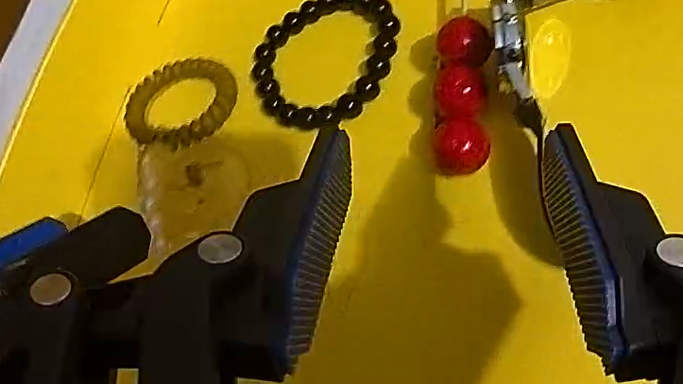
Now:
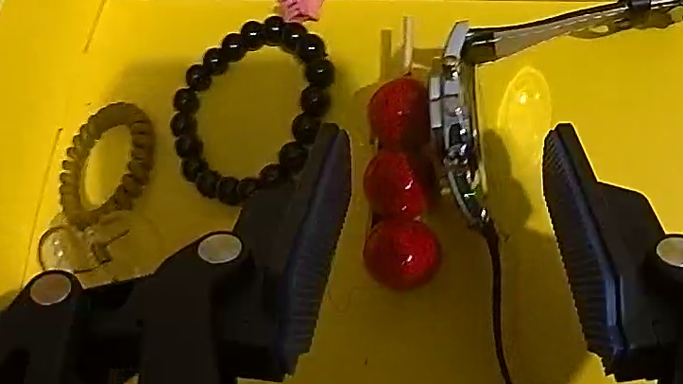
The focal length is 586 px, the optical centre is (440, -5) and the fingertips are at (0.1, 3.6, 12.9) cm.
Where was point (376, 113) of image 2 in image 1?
[442, 41]
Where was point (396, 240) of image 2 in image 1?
[457, 134]
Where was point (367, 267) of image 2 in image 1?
[431, 159]
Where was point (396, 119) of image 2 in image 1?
[459, 45]
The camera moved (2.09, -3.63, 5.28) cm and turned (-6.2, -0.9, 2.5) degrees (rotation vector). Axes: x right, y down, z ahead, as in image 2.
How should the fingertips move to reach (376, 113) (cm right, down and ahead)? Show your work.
Match in image 1: (442, 41)
Lens distortion: small
Without the rotation = (442, 41) rotated by (6.2, 0.9, -2.5) degrees = (452, -23)
Disparity in y = -23 − 113 = -136 px
Pixels from centre = -23 − (-5) = -18 px
Depth = (focal length × move down − pixels from centre × move ahead) ÷ disparity = (586 × (-3.63) − (-18) × 5.28) ÷ (-136) = (-2127.18 − (-95.04)) ÷ (-136) = -2032.14 ÷ (-136) = 14.9 cm
Right of the camera = (x − centre x) × depth ÷ focal length = (376 − 440) × 14.9 ÷ 586 = -1.6 cm
Down from the camera = (y − centre y) × depth ÷ focal length = (113 − (-5)) × 14.9 ÷ 586 = 3.0 cm
From the fingertips = (right, down, depth) − fingertips = (-1.6, 3.0, 14.9) − (0.1, 3.6, 12.9) = (-1.7, -0.6, 2.0) cm
Would closing now pinch that exact spot? no
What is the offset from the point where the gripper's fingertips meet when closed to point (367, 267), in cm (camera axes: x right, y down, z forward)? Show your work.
Match in image 1: (431, 159)
Lens distortion: too large to triangulate
Depth ≈ 13.7 cm
Right of the camera ≈ -1.9 cm
Down from the camera ≈ 6.9 cm
From the fingertips = (right, down, depth) − fingertips = (-1.9, 6.9, 13.7) − (0.1, 3.6, 12.9) = (-2.0, 3.3, 0.8) cm
Would closing now pinch that exact spot? no
